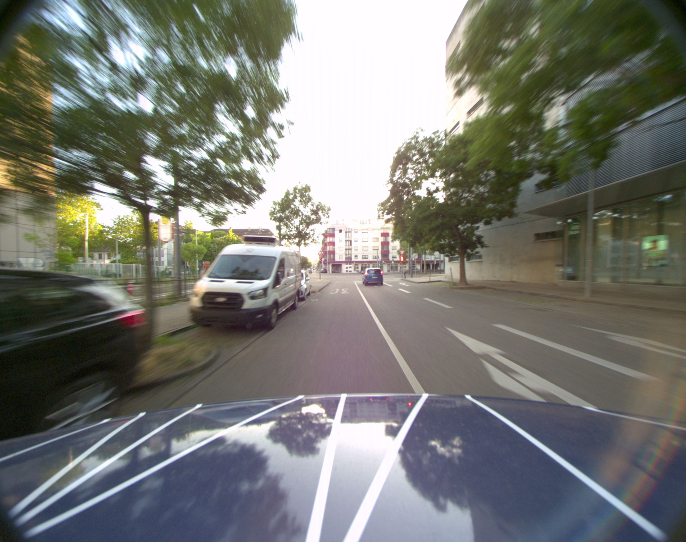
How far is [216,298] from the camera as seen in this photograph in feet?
18.2

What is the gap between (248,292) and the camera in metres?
5.79

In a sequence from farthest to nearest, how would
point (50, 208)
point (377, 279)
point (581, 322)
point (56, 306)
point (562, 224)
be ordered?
point (377, 279)
point (562, 224)
point (581, 322)
point (50, 208)
point (56, 306)

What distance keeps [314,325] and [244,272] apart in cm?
282

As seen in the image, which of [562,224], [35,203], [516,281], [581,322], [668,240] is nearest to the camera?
[35,203]

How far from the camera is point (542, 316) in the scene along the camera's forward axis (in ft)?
25.4

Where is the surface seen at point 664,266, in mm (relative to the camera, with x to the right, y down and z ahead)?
(12067, -272, 9080)

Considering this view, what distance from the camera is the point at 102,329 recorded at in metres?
2.34

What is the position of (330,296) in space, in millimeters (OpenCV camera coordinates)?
(-912, 1428, 15500)

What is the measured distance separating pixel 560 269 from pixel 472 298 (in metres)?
6.08

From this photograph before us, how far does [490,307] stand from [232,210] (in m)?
9.87

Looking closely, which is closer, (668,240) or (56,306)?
(56,306)

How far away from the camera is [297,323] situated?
7.83 meters

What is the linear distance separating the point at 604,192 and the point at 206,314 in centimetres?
1465

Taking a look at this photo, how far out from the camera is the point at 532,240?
1586 cm

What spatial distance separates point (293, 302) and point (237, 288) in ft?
11.0

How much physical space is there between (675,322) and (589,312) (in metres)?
1.76

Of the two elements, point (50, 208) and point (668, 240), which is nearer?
point (50, 208)

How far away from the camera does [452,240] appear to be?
18.7 meters

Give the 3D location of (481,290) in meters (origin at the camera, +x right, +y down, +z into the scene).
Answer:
(8.89, 1.06, 15.57)

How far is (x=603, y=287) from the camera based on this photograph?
1125 centimetres

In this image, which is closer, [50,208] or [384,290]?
[50,208]

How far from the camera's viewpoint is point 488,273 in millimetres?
19422
